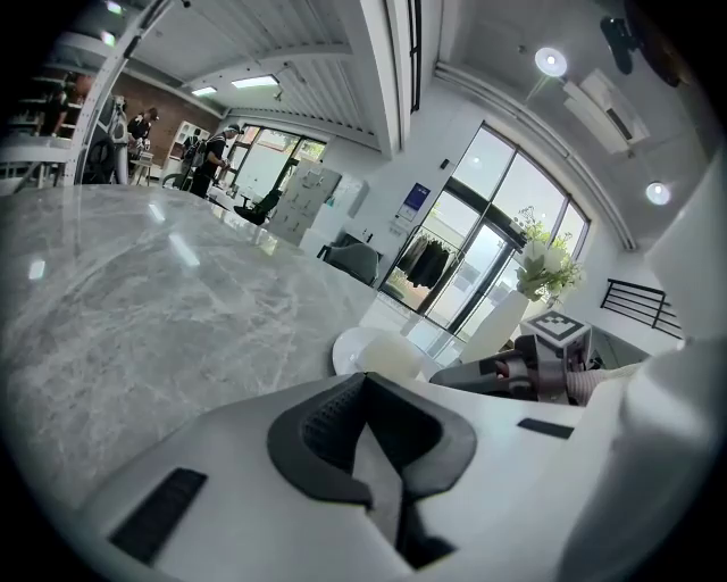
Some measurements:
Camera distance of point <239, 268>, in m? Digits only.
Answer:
0.22
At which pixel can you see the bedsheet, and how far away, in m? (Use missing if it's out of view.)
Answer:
missing
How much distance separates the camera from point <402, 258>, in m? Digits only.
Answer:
2.87
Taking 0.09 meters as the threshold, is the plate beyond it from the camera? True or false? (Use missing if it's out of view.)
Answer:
True
